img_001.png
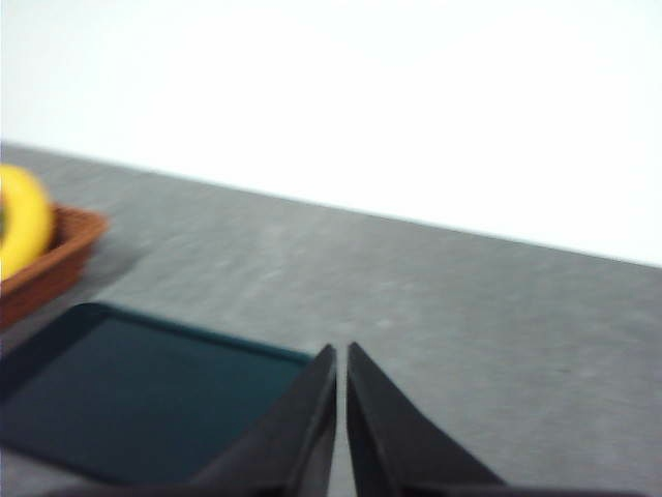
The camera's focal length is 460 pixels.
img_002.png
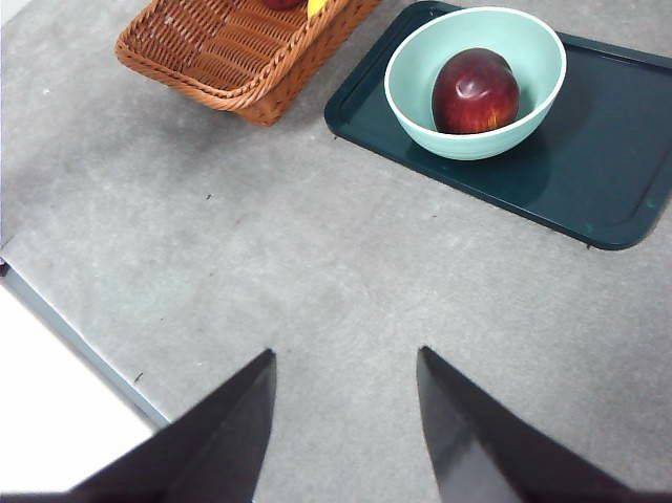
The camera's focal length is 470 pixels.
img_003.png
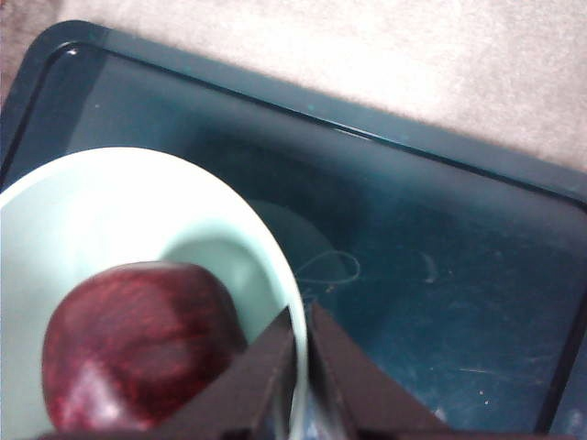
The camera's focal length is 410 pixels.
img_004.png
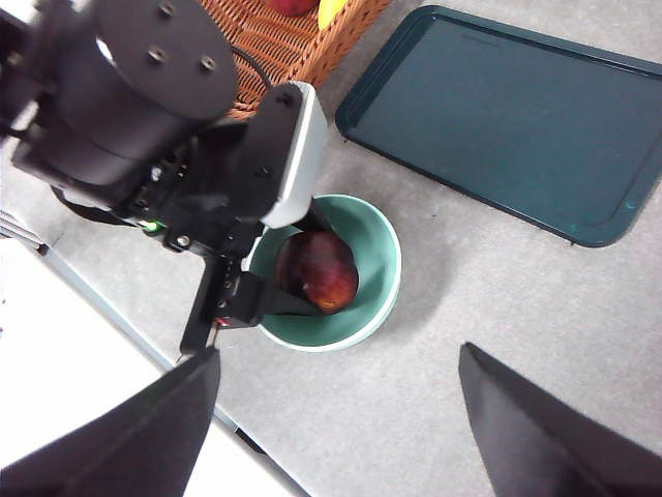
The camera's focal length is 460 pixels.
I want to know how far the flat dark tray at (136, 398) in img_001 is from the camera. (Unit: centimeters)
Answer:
39 cm
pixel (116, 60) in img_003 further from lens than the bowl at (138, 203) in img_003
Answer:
Yes
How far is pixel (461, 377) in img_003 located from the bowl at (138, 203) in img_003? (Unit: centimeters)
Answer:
13 cm
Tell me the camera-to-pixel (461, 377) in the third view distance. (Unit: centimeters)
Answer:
15 cm
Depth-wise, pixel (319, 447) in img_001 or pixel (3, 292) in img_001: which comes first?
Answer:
Pixel (319, 447) in img_001
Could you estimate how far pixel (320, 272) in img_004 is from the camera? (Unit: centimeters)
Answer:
32 cm
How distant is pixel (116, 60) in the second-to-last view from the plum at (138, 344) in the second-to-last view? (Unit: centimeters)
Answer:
14 cm
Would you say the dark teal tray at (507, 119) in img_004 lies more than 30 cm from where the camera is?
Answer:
Yes
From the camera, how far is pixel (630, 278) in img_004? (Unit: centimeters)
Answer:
32 cm
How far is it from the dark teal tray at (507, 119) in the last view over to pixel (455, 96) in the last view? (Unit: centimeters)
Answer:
5 cm
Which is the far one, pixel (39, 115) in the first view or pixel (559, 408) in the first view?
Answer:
Pixel (39, 115) in the first view
